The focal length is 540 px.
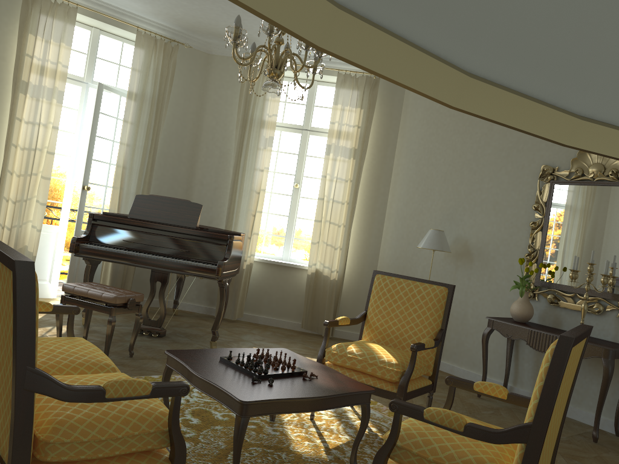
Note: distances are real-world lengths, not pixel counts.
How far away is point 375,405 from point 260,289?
10.3ft

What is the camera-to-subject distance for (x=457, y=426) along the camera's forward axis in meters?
1.95

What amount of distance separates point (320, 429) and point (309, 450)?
0.38 metres

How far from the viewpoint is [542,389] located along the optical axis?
1.84 metres

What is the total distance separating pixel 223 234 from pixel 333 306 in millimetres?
2050

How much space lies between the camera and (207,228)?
5521 millimetres

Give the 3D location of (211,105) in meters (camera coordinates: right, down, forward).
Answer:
(-1.33, -1.72, 7.27)

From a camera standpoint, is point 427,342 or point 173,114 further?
point 173,114

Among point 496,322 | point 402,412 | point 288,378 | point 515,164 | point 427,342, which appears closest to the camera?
point 402,412

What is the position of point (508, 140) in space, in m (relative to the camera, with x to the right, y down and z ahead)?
(2.13, -0.98, 5.74)

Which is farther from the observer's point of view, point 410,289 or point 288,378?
point 410,289

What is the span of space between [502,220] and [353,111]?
237 centimetres

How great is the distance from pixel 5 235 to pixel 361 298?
4.22 metres

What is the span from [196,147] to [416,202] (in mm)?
3045

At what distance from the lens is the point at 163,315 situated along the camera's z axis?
5520 mm

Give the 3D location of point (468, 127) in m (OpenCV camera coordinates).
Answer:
(1.82, -1.21, 6.16)

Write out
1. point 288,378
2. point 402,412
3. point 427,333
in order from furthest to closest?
1. point 427,333
2. point 288,378
3. point 402,412

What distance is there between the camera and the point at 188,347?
17.3 ft

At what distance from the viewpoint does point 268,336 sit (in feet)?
21.1

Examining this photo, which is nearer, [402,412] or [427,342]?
[402,412]

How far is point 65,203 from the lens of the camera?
21.7 ft

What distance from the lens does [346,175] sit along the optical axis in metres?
6.85

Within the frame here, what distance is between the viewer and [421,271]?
6.43 meters
